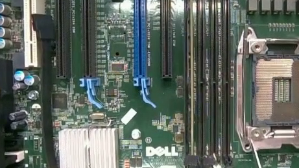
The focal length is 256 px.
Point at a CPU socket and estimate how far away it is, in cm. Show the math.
Position in the image: (280, 88)
Edge pixels: (280, 39), (282, 144)
Size in pixels = √((282 - 280)² + (144 - 39)²) = 105 px
True size ≈ 8.5 cm
Depth = focal length · true size / size in pixels = 256 · 8.5 / 105 = 20.7 cm
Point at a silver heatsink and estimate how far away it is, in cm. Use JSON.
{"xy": [87, 154], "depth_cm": 20.1}
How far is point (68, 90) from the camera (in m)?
0.21
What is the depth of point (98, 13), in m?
0.20
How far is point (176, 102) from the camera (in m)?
0.21
